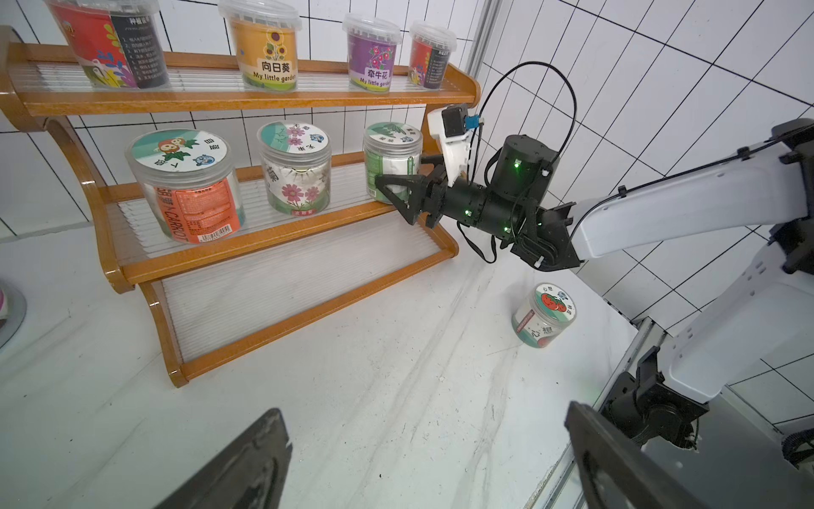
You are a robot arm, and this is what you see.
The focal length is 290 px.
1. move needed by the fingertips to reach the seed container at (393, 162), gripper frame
1.4 inches left, 0.9 inches up and 12.6 inches forward.
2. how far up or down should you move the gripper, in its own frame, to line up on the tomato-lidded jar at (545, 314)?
8.4 inches down.
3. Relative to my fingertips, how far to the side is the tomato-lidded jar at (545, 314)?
8.3 inches right.
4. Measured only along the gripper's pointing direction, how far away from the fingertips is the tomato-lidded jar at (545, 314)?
Roughly 12.9 inches.
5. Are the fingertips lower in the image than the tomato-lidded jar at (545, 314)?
Yes.
